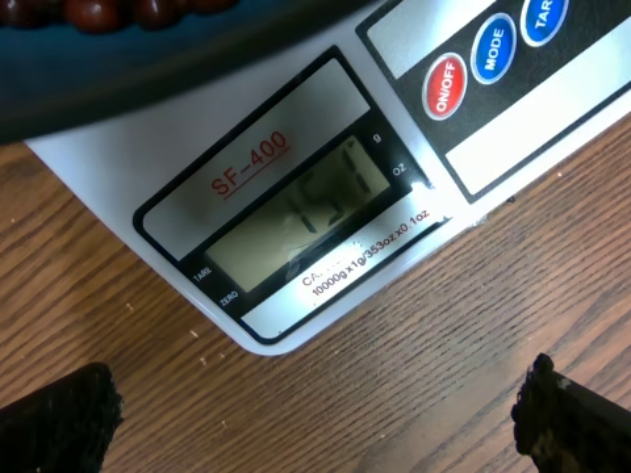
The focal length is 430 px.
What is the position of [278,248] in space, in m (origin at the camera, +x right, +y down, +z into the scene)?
(-0.010, 0.003, 0.119)

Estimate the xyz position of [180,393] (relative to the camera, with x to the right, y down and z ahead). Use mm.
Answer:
(-48, 56, 153)

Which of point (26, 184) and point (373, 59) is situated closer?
point (373, 59)

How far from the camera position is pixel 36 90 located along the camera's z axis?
100 mm

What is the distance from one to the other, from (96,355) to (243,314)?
6.1 centimetres

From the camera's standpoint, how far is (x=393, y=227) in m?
0.119

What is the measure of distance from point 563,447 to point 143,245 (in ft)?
0.354

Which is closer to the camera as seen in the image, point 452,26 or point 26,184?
point 452,26

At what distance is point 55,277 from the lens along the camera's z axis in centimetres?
13.9

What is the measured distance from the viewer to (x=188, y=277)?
12.0 centimetres

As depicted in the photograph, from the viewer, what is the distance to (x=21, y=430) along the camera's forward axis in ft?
0.225

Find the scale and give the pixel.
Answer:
(297, 225)

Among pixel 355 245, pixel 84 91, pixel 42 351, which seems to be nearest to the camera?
pixel 84 91

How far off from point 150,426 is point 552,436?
0.134 metres

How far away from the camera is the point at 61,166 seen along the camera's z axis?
107 mm

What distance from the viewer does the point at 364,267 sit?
0.123 m

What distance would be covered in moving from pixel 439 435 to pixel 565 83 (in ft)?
0.422

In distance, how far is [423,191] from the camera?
0.116 meters
